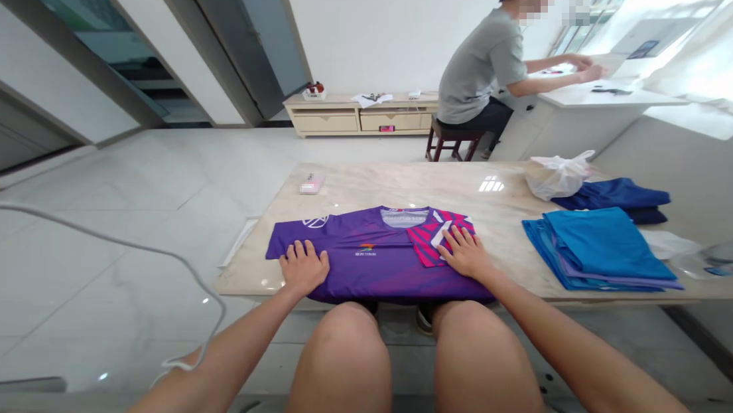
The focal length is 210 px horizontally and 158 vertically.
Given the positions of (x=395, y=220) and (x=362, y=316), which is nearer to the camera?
(x=362, y=316)

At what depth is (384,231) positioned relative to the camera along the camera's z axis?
2.050 ft

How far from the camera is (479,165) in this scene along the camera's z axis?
885 mm

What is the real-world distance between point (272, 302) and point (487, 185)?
798mm

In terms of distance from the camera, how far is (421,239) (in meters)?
0.585

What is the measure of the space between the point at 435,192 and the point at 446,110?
775 mm

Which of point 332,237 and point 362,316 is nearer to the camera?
point 362,316

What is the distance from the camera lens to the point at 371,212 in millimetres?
686

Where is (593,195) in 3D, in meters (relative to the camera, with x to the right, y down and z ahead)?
(0.731, -0.049, 0.598)

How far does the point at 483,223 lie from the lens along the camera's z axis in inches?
24.19

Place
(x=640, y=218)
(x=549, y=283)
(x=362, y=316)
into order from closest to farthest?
(x=362, y=316) → (x=549, y=283) → (x=640, y=218)

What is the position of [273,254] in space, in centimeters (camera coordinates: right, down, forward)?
(-25.4, 17.3, 60.6)

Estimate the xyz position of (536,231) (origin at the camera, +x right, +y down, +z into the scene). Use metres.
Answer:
(0.492, 0.097, 0.560)

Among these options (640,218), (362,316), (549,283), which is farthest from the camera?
(640,218)

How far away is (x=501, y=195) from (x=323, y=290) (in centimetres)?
70.4

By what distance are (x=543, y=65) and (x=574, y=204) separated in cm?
91.5

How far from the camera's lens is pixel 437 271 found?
0.517m

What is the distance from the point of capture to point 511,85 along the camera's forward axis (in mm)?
818

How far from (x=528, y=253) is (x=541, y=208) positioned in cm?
24.9

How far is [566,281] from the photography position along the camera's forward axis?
45.5 cm

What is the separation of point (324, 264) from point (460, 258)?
338 millimetres

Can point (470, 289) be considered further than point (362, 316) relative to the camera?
Yes

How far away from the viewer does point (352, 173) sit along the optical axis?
34.70 inches
